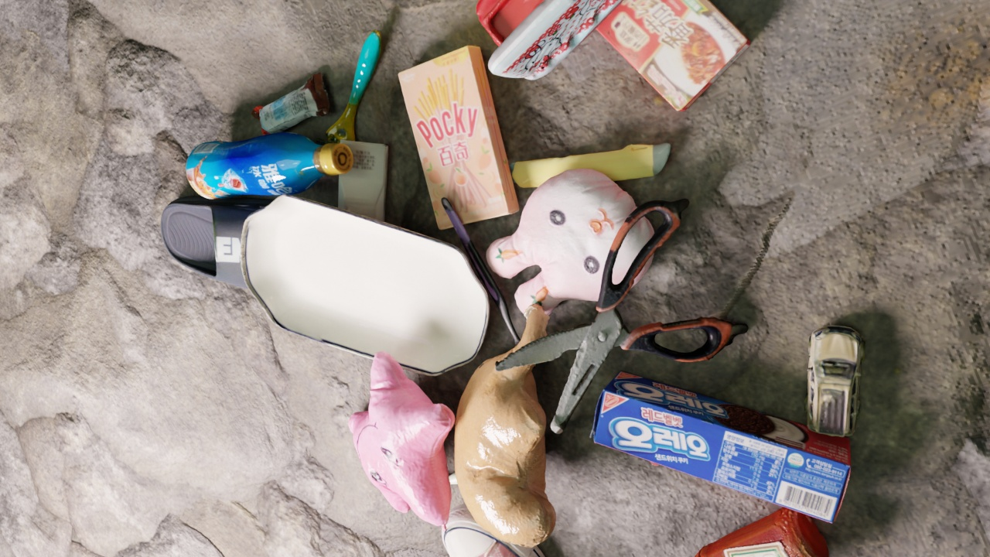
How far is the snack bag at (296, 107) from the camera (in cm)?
75.8
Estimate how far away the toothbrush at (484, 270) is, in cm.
68.8
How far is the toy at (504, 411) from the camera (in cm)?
67.3
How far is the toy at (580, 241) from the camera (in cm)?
64.3
